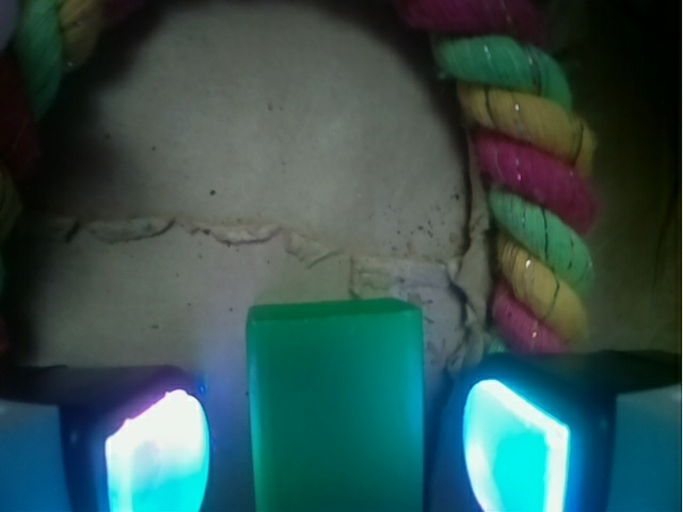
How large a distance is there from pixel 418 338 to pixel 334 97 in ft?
0.162

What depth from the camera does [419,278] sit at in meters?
0.073

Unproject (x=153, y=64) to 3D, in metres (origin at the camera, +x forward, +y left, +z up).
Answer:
(0.063, 0.032, 0.037)

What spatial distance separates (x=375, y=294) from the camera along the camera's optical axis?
0.236ft

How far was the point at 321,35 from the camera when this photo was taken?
0.070 meters

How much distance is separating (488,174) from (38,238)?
0.277 ft

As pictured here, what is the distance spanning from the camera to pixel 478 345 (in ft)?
0.239

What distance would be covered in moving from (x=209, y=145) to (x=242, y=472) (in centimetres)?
6.3

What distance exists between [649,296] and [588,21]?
0.228 feet

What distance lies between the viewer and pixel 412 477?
0.061 m

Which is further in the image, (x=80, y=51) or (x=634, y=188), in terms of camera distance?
(x=634, y=188)

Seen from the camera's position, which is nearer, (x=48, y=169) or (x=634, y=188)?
(x=48, y=169)

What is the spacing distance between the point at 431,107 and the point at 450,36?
15 millimetres

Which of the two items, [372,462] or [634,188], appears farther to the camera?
[634,188]

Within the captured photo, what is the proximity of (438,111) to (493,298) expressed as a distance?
1.61 inches

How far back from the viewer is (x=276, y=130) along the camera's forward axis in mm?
68

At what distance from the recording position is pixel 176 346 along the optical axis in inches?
2.53

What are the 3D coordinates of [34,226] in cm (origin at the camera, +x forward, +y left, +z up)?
(6.0, 5.2, 0.6)

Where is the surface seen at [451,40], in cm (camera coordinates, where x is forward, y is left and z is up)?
(6.1, -2.3, 4.0)

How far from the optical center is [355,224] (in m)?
0.071

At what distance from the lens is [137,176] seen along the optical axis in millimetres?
63
